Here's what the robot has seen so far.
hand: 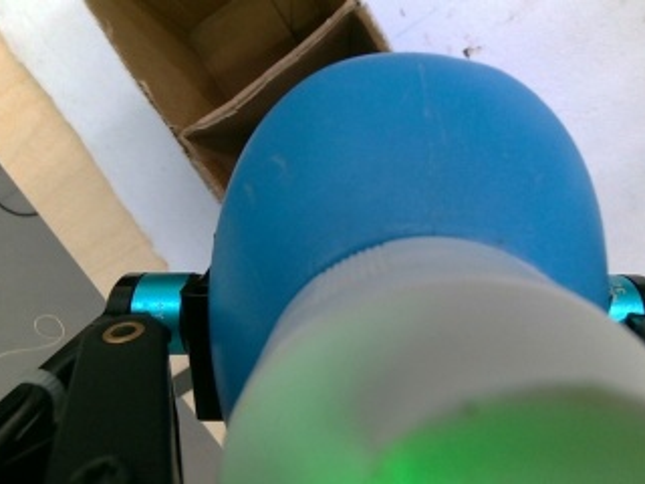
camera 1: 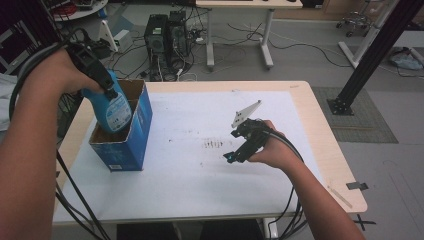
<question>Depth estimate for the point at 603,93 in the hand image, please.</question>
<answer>About 0.331 m</answer>
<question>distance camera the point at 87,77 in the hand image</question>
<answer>About 0.369 m</answer>
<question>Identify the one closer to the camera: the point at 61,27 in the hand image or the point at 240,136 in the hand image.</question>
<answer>The point at 240,136 in the hand image</answer>
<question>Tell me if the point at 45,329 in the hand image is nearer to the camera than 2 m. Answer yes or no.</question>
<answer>Yes</answer>
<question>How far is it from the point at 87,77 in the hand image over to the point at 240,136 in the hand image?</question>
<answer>About 0.220 m</answer>
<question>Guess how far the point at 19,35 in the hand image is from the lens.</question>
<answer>About 0.367 m</answer>
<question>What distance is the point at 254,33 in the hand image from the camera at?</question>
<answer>About 0.340 m</answer>
